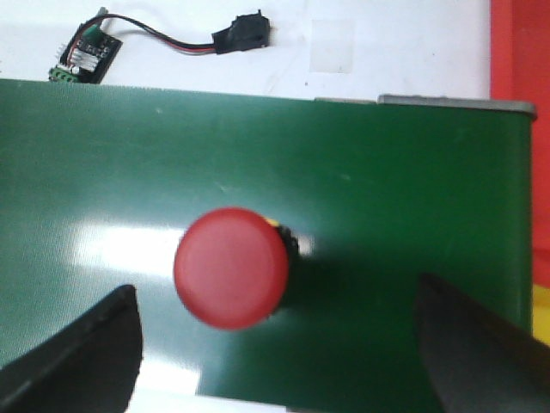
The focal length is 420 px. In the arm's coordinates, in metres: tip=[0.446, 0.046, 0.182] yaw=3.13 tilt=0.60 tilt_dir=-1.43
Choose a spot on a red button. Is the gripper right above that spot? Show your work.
Red button: at (232, 260)
Where the gripper would land: (283, 312)
Error right in the picture: about -0.012 m
Error up in the picture: about 0.014 m
Picture right, in the arm's axes = (cos(yaw), sin(yaw)) = (cos(3.13), sin(3.13)) = (-1.000, 0.012)
Picture up, in the arm's axes = (-sin(yaw), cos(yaw)) = (-0.012, -1.000)
Move = error right * picture right + error up * picture up = -0.012 * (-1.000, 0.012) + 0.014 * (-0.012, -1.000) = (0.012, -0.014) m
Target = tip + move = (0.446, 0.046) + (0.012, -0.014) = (0.458, 0.032) m
Distance to move = sqrt(0.012^2 + (-0.014)^2) = 0.018 m
Lined up (within 0.02 m)? 0.018 < 0.02, so yes
